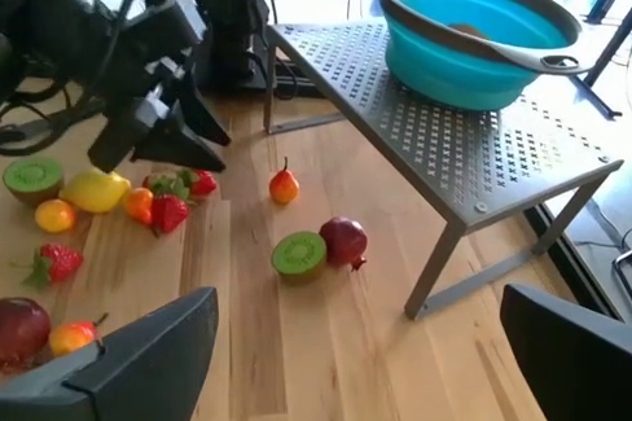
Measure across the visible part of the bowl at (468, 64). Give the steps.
True size ≈ 16.1 cm
Edge pixels: (386, 53), (579, 53)
Size in the image = 579 − 386 = 193 px
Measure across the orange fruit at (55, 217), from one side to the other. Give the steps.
True size ≈ 2.9 cm
Edge pixels: (55, 200), (55, 232)
Size in the image = 232 − 200 = 32 px
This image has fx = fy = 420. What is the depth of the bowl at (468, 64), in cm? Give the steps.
Depth = focal length × true size ÷ size in the image = 420 × 16.1 ÷ 193 = 35.0 cm
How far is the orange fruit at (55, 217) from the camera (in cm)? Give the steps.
Depth = focal length × true size ÷ size in the image = 420 × 2.9 ÷ 32 = 38.1 cm
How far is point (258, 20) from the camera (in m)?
0.539
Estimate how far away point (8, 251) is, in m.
0.363
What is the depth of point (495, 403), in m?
0.351
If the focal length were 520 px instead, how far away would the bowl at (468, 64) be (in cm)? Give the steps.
Depth = focal length × true size ÷ size in the image = 520 × 16.1 ÷ 193 = 43.4 cm
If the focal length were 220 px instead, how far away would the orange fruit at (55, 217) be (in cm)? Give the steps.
Depth = focal length × true size ÷ size in the image = 220 × 2.9 ÷ 32 = 19.9 cm
